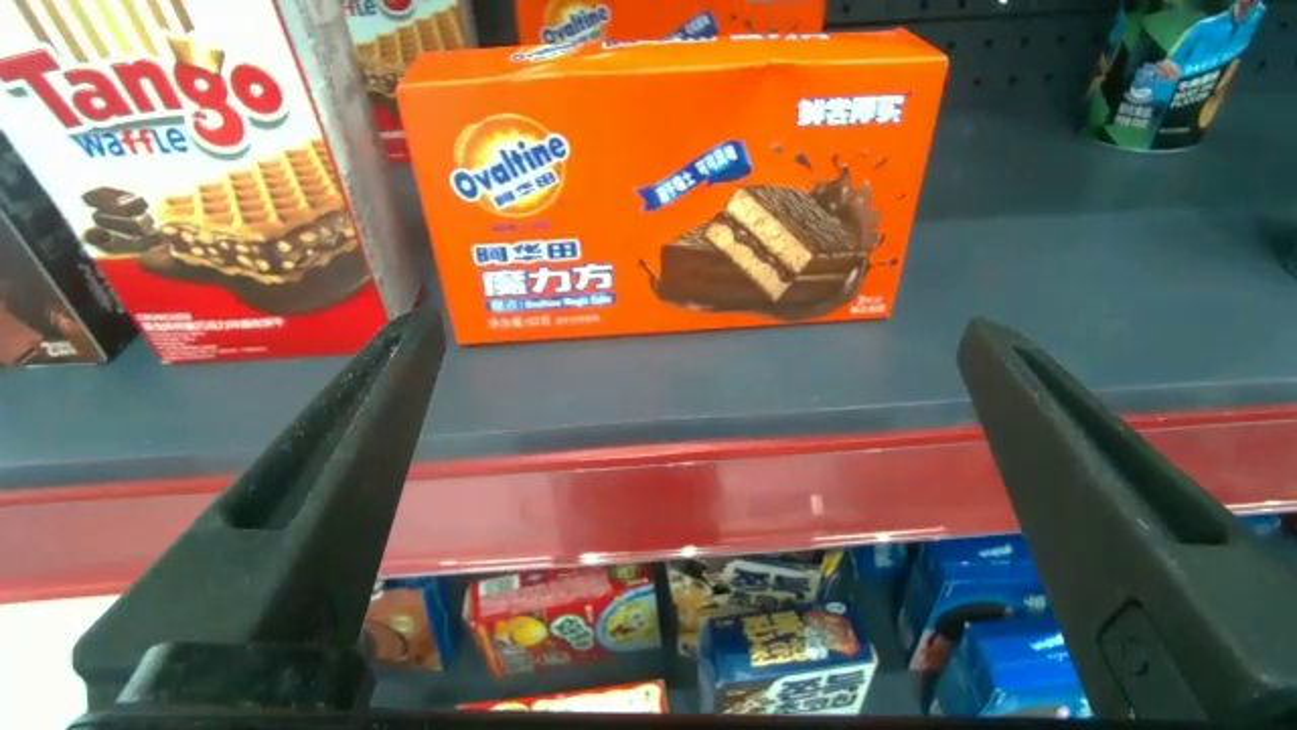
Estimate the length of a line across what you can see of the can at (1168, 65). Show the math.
Actual size ≈ 7.0 cm
Endpoints: (1108, 42), (1227, 89)
Size in pixels = √((1227 − 1108)² + (89 − 42)²) = 128 px
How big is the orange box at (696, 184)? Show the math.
Actual size ≈ 15.9 cm
Endpoints: (421, 199), (923, 173)
Size in pixels = √((923 − 421)² + (199 − 173)²) = 503 px
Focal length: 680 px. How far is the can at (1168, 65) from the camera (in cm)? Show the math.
Distance from the camera = focal length × actual size ÷ size in pixels = 680 × 7.0 ÷ 128 = 37.2 cm
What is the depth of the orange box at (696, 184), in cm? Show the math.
Distance from the camera = focal length × actual size ÷ size in pixels = 680 × 15.9 ÷ 503 = 21.5 cm
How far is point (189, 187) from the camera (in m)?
0.205
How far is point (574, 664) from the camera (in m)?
0.526
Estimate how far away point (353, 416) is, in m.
0.097
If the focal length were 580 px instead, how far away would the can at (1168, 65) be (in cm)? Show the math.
Distance from the camera = focal length × actual size ÷ size in pixels = 580 × 7.0 ÷ 128 = 31.7 cm
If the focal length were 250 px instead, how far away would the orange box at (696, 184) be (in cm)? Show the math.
Distance from the camera = focal length × actual size ÷ size in pixels = 250 × 15.9 ÷ 503 = 7.9 cm
